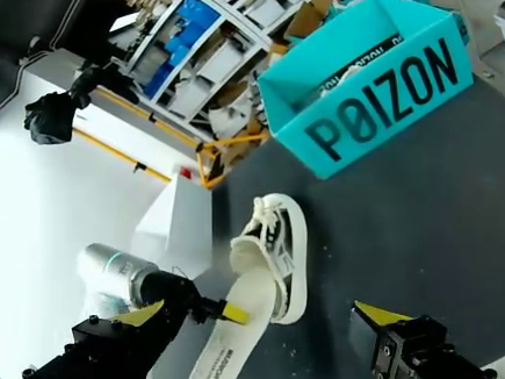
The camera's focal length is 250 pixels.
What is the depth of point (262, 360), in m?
0.414
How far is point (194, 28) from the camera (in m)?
1.574
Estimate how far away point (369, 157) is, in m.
0.418
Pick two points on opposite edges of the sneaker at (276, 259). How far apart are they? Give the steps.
Actual size ≈ 13.5 cm
Endpoints: (230, 259), (305, 259)
Apparent size = 305 − 230 = 75 px
